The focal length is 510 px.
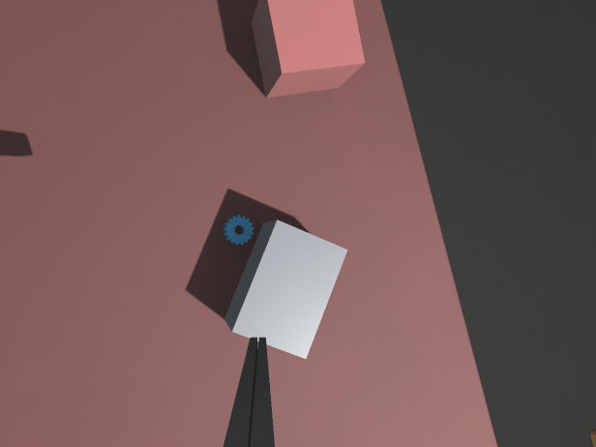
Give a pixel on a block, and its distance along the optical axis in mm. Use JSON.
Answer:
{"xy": [285, 287], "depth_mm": 335}

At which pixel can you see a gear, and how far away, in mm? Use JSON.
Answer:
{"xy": [244, 226], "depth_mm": 371}

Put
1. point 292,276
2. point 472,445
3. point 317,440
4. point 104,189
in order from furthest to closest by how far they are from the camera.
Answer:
1. point 472,445
2. point 317,440
3. point 104,189
4. point 292,276

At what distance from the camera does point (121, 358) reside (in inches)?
14.15

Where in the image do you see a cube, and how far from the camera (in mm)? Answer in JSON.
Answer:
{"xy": [306, 40], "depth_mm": 338}

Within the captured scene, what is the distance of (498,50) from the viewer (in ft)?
4.702

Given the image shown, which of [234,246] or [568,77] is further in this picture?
[568,77]

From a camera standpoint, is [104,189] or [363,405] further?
[363,405]

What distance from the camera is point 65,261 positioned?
353mm

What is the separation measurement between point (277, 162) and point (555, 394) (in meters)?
1.380

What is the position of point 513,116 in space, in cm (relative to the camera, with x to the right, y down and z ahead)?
(60.0, -29.8, 143.7)

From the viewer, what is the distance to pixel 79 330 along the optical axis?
1.160 ft

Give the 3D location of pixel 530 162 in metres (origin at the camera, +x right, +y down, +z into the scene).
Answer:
(0.651, -0.172, 1.445)

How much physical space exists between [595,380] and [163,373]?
1490mm

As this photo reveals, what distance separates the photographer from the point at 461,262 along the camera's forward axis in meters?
1.384

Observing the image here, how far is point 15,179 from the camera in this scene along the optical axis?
1.140ft

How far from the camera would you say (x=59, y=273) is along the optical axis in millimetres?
352

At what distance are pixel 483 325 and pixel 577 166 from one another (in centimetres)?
53.8

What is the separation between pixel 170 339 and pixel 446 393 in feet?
0.733

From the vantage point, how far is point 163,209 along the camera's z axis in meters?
0.369
